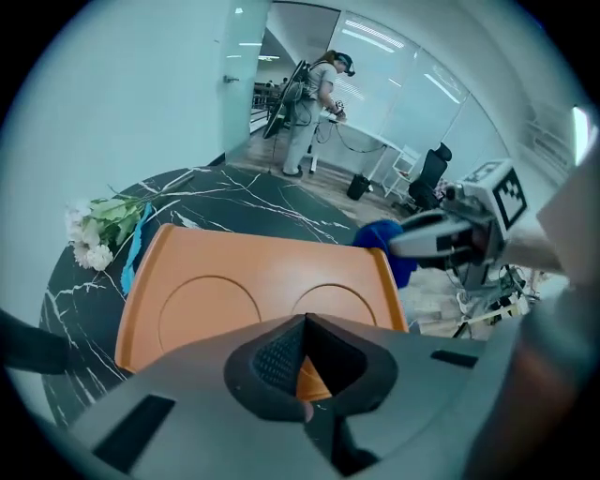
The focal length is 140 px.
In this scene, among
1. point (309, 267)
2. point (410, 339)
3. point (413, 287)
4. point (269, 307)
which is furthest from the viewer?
point (413, 287)

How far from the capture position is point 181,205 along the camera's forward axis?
0.723 feet

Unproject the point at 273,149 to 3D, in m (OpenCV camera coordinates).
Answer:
(-0.499, -1.619, 2.162)

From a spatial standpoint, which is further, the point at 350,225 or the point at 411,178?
the point at 411,178

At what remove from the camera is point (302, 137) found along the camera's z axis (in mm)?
1352

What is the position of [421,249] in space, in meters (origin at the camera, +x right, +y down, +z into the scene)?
(0.130, 0.007, 0.128)

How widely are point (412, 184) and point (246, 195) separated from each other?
2341mm

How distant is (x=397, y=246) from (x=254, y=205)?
9.62 inches

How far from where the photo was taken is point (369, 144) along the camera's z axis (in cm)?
179.8

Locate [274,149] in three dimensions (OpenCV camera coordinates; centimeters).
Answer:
(-47.8, -160.2, 214.1)

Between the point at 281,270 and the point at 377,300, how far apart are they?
104mm

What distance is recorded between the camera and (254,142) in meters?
2.202

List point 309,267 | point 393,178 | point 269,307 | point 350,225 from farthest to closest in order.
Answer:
point 393,178 → point 350,225 → point 309,267 → point 269,307

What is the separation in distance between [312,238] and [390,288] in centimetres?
14.8

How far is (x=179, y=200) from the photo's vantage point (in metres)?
0.227

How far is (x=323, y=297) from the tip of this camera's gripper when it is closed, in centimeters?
2.5

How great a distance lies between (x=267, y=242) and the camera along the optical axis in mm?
144

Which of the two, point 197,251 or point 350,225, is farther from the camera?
point 350,225

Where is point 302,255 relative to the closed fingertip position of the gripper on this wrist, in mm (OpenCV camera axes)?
(-8, -40, 36)

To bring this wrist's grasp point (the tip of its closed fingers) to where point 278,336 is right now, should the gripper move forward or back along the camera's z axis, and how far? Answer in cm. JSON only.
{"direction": "back", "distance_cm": 3.8}

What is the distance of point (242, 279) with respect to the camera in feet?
0.399

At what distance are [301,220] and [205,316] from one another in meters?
0.214

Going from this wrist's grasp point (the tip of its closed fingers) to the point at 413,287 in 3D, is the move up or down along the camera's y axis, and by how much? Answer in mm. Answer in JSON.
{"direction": "down", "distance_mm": 396}

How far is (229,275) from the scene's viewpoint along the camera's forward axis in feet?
0.396

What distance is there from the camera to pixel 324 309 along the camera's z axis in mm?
126

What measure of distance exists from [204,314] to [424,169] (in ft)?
8.044
